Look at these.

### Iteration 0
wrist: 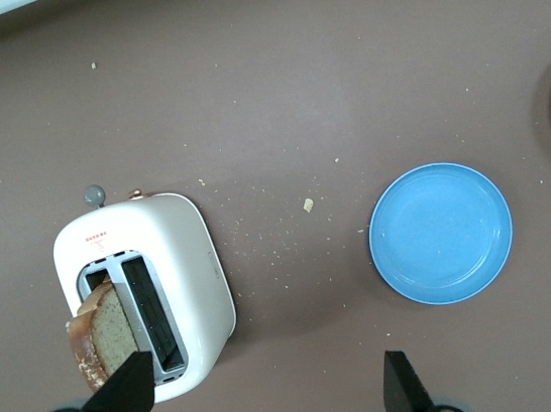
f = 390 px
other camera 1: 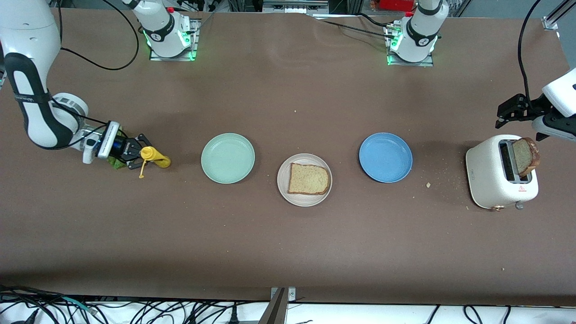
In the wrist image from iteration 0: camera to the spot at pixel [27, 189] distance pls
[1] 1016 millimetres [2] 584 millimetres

2


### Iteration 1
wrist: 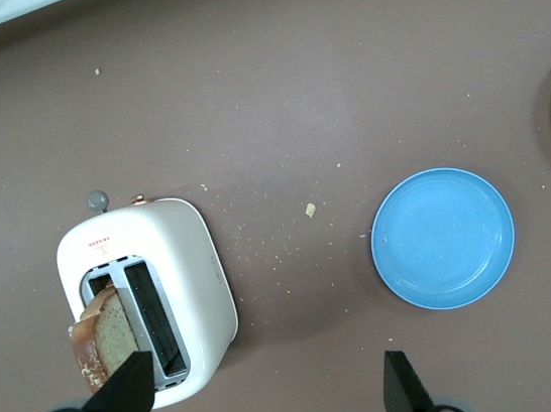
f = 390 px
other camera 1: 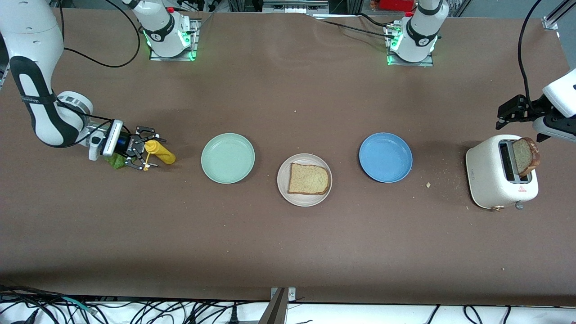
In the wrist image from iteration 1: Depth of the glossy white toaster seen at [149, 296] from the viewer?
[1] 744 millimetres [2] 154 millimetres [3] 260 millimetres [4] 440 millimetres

4

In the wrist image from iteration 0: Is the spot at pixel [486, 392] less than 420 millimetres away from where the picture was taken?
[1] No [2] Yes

1

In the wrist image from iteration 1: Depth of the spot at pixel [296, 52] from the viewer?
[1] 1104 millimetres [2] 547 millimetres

2

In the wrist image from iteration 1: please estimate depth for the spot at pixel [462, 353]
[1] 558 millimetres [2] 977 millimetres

1

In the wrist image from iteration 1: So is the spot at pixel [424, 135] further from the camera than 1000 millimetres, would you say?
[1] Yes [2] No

2

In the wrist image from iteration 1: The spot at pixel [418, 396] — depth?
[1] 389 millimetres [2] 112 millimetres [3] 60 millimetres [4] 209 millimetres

2

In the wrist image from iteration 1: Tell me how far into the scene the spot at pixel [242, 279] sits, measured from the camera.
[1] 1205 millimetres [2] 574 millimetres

2

